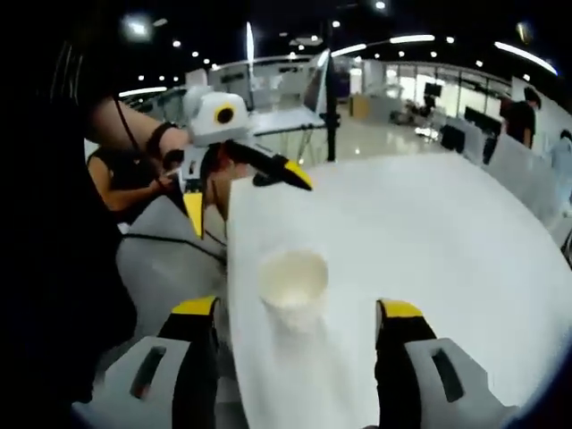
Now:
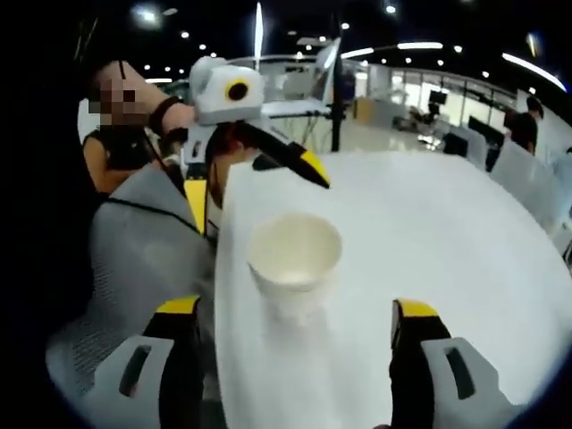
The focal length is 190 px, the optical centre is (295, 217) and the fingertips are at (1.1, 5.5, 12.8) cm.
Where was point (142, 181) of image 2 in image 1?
[154, 217]
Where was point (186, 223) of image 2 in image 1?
[197, 247]
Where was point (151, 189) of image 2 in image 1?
[163, 222]
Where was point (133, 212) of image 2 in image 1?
[149, 242]
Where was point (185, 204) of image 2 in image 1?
[188, 222]
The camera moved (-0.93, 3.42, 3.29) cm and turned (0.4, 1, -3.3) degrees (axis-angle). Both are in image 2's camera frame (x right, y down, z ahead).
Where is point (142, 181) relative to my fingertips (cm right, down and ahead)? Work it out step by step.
Match in image 1: (154, 217)
Lens distortion: too large to triangulate
Estimated depth ≈ 19.8 cm
Right of the camera ≈ -21.5 cm
Down from the camera ≈ -5.0 cm
From the fingertips = (right, down, depth) - fingertips = (-21.5, -5.0, 19.8) - (1.1, 5.5, 12.8) = (-22.6, -10.5, 7.0) cm
Between the fingers? no
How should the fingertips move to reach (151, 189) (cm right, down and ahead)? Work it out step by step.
Match in image 1: (163, 222)
Lens distortion: too large to triangulate
Estimated depth ≈ 21.1 cm
Right of the camera ≈ -20.6 cm
Down from the camera ≈ -4.0 cm
From the fingertips = (right, down, depth) - fingertips = (-20.6, -4.0, 21.1) - (1.1, 5.5, 12.8) = (-21.7, -9.5, 8.3) cm
Between the fingers? no
